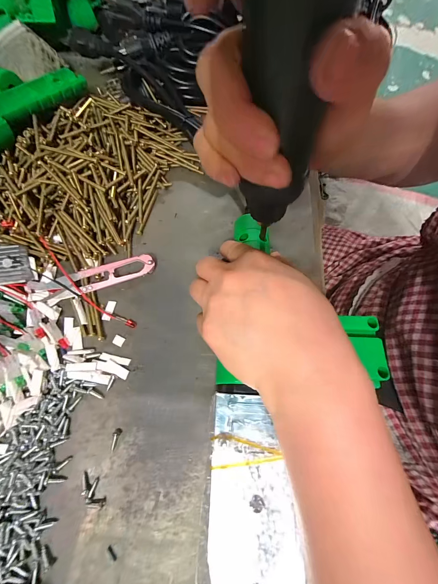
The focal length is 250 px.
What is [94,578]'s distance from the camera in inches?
6.55

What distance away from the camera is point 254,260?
156 millimetres

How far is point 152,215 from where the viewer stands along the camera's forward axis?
0.259 m

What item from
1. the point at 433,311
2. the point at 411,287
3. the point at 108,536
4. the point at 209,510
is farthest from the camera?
the point at 411,287

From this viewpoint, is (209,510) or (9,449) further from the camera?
(9,449)

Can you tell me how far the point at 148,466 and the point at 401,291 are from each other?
0.275m

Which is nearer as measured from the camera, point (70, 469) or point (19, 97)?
point (70, 469)

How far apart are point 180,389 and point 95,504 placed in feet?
0.317

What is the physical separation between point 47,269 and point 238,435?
0.221 metres

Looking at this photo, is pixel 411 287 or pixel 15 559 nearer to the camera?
pixel 15 559

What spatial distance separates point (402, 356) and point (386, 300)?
7.0 centimetres

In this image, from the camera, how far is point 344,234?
1.364 ft

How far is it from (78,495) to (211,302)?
0.175 metres

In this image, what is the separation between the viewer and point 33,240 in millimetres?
230

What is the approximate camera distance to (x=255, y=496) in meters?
0.156

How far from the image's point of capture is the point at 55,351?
20.9 cm

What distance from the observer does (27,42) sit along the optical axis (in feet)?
0.873

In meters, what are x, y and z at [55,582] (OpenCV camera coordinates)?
(-0.111, 0.196, 0.167)

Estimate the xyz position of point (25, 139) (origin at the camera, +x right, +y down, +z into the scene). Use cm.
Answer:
(-18.3, -14.4, 23.1)

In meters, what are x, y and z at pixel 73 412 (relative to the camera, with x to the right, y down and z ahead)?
(-0.117, 0.097, 0.197)

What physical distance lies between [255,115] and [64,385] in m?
0.228

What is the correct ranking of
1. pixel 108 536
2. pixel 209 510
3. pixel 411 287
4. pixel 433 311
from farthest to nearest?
pixel 411 287, pixel 433 311, pixel 108 536, pixel 209 510

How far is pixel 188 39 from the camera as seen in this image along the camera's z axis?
0.270 m
